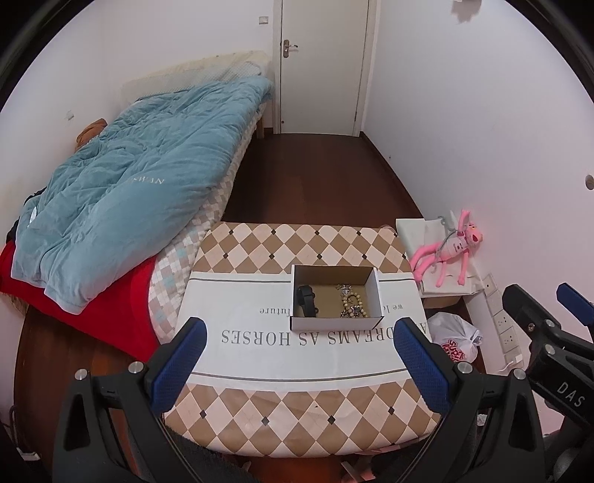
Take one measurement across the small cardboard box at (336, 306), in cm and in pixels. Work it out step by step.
Actual span: about 13.6 cm
Edges: (336, 266), (336, 330)
Span in the image = 330 - 266 = 64 px
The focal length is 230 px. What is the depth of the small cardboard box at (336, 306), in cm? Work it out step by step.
Distance from the camera = focal length * actual span / span in the image = 230 * 13.6 / 64 = 48.9 cm
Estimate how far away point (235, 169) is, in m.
0.926
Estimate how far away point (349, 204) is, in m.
1.459
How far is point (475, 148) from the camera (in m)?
0.726
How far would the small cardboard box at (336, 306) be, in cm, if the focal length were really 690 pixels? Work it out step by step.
Distance from the camera = focal length * actual span / span in the image = 690 * 13.6 / 64 = 146.6 cm
